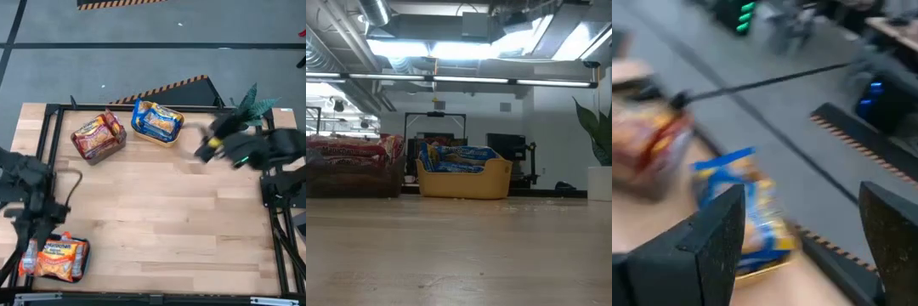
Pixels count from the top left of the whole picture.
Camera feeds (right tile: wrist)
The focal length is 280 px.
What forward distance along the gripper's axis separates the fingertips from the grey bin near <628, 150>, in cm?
33.5
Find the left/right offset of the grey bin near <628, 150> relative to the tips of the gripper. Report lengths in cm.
25.7 to the left
